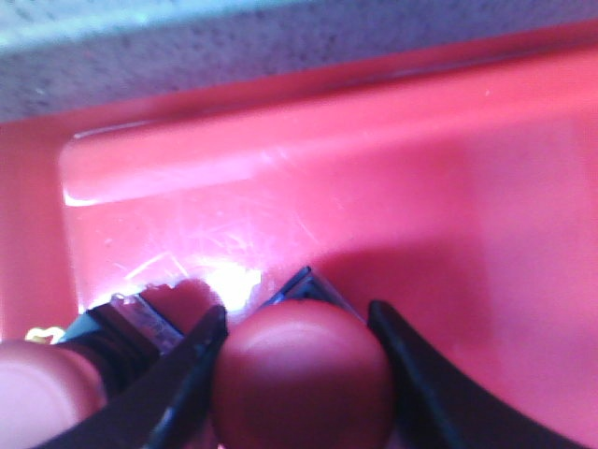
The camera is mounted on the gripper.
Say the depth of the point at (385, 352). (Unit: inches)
Estimated at 3.7 in.
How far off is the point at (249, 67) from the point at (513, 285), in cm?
Close to 12.7 cm.
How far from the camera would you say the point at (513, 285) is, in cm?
About 17.5 cm.
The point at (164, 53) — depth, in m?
The point at (164, 53) sits about 0.104 m away.
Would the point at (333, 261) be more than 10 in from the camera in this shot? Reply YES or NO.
NO.
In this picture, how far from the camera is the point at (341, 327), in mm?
It's roughly 89 mm from the lens.
